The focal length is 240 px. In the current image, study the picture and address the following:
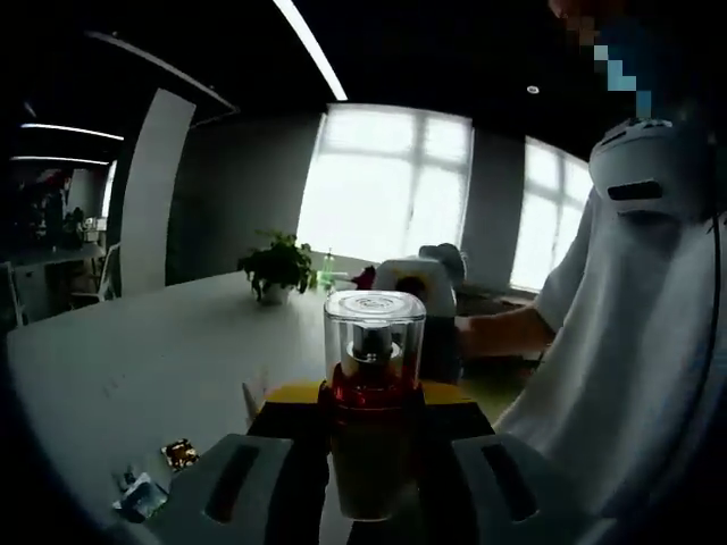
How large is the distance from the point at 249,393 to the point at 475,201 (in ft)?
8.511

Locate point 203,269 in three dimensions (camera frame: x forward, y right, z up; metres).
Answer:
(2.782, -2.283, 0.043)

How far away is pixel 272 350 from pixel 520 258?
2645 mm

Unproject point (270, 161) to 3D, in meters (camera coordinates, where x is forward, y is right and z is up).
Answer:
(2.558, -1.195, 1.358)

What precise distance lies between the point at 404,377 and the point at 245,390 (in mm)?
291

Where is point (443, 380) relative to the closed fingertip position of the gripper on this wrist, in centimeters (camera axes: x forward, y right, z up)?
(3.0, 5.6, -2.7)

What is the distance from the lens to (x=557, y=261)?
7.413 feet

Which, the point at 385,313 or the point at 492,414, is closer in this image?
the point at 385,313

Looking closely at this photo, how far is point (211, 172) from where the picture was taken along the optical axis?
2626 mm

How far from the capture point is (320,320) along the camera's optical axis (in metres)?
1.044

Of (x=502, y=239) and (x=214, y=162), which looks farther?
(x=214, y=162)

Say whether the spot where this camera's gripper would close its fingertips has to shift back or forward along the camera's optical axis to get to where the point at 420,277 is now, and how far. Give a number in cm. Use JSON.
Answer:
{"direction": "forward", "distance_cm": 6.5}

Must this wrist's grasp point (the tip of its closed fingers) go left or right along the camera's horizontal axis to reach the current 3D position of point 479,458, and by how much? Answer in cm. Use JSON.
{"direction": "right", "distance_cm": 3.2}

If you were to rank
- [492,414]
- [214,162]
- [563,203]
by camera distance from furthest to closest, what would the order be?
[214,162], [563,203], [492,414]

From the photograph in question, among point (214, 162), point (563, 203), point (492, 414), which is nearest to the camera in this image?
point (492, 414)

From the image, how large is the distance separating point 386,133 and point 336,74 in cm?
92.7

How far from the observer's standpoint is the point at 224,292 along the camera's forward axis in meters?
1.129

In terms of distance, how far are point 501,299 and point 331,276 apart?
68.00 inches

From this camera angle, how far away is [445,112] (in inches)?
86.90

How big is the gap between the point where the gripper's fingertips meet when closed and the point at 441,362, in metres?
0.077

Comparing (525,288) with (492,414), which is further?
(525,288)

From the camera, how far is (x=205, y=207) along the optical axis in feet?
8.779

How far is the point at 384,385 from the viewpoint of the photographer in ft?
0.274

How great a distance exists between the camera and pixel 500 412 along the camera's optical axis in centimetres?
154.5

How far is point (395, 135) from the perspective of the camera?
2386mm

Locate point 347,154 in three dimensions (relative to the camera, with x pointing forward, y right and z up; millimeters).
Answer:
(2486, -243, 1328)

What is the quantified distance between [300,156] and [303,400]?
292.6 cm
